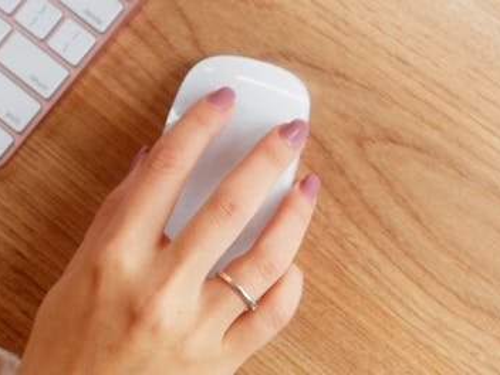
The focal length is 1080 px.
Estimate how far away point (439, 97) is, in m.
0.50
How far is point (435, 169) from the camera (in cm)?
49.6
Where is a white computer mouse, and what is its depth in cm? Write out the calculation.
Position in the image: (239, 135)
Opposite edges: (213, 272), (253, 61)
Apparent span = √((253 − 213)² + (272 − 61)²) = 215 px
Actual span ≈ 9.6 cm
Distance from the camera = focal length × actual span / apparent span = 1080 × 9.6 / 215 = 48.2 cm
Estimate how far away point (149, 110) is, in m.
0.50
